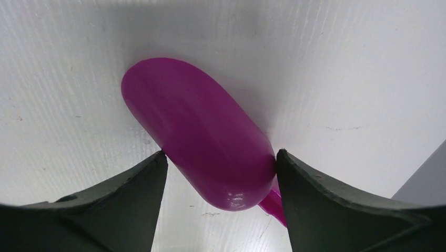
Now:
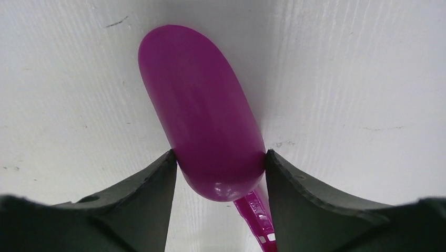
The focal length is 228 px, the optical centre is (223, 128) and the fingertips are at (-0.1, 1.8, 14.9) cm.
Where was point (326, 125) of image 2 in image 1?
[292, 124]
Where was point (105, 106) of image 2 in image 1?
[47, 95]
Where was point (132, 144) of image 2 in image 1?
[83, 140]
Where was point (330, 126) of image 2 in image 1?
[296, 124]
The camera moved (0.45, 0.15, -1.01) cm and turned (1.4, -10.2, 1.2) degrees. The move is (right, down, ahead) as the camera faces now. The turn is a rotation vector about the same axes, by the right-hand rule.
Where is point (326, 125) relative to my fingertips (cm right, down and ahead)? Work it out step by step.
In image 1: (292, 124)
Lens distortion: small
Corrected for the turn = (292, 124) rotated by (-1.4, 10.2, -1.2) degrees = (339, 127)
Shift in x = 339 - 326 = 13 px
Pixels from centre = 339 - 223 = 116 px
Depth = (focal length * move right - pixels from centre * move ahead) / shift = (228 * 0.45 - 116 * (-1.01)) / 13 = (102.6 - (-117.16)) / 13 = 219.76 / 13 = 16.9 cm
Right of the camera = (x - centre x) * depth / focal length = (326 - 223) * 16.9 / 228 = 7.6 cm
Down from the camera = (y - centre y) * depth / focal length = (125 - 128) * 16.9 / 228 = -0.2 cm
From the fingertips = (right, down, depth) - fingertips = (7.6, -0.2, 16.9) - (-0.1, 1.8, 14.9) = (7.7, -2.0, 2.0) cm
Between the fingers? no
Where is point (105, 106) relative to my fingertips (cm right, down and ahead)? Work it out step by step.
In image 1: (47, 95)
Lens distortion: small
Corrected for the turn = (47, 95) rotated by (-1.4, 10.2, -1.2) degrees = (104, 107)
Shift in x = 104 - 105 = -1 px, too small to triangulate
Depth by eye ~ 15.4 cm
Right of the camera = (x - centre x) * depth / focal length = (105 - 223) * 15.4 / 228 = -8.0 cm
Down from the camera = (y - centre y) * depth / focal length = (106 - 128) * 15.4 / 228 = -1.5 cm
From the fingertips = (right, down, depth) - fingertips = (-8.0, -1.5, 15.4) - (-0.1, 1.8, 14.9) = (-7.9, -3.3, 0.5) cm
Between the fingers? no
